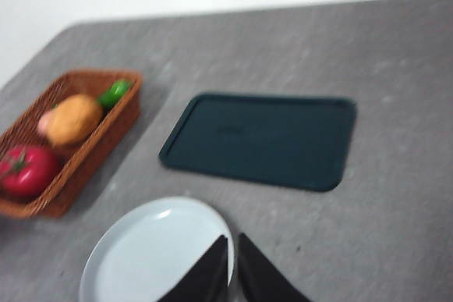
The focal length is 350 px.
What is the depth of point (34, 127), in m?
0.610
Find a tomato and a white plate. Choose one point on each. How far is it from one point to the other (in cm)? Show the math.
Tomato: pixel (26, 171), depth ≈ 49.0 cm
White plate: pixel (150, 268), depth ≈ 41.7 cm
Difference in the image plane ≈ 22.0 cm
Depth difference = 49.0 - 41.7 = 7.3 cm
Straight-line distance = √(difference in the image plane² + depth difference²) = √(22.0² + 7.3²) = 23.2 cm
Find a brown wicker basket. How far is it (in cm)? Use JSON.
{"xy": [85, 166], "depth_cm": 51.5}
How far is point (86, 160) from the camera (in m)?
0.513
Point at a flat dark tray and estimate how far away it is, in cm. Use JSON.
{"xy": [263, 139], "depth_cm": 50.0}
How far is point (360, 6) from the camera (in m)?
0.652
